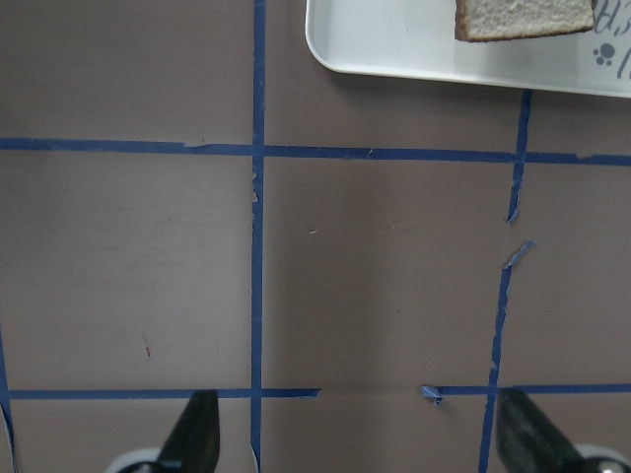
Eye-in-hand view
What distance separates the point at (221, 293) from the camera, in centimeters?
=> 46.1 cm
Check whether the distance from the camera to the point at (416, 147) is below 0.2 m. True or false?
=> False
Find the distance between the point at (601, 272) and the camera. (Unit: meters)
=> 0.479 m
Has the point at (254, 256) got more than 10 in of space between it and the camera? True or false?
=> True
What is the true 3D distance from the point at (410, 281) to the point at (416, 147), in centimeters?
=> 13.5 cm
